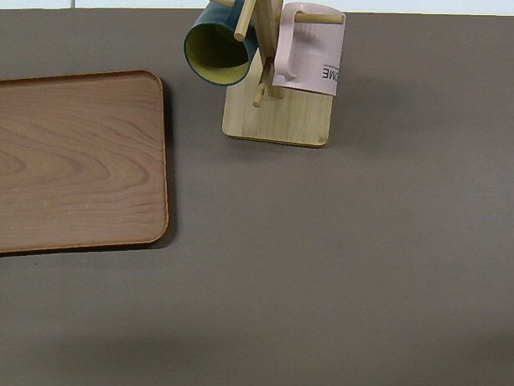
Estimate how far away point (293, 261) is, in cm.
85.0
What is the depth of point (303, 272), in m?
0.85
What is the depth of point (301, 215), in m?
0.86
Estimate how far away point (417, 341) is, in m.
0.84
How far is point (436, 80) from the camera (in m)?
0.88
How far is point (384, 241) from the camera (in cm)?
85.6
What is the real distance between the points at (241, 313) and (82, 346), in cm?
23.7
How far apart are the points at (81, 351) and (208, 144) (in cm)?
35.9
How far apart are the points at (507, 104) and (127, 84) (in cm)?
58.1
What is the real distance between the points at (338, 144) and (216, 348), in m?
0.36
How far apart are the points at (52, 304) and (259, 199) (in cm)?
34.0
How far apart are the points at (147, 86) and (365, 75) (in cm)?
33.3
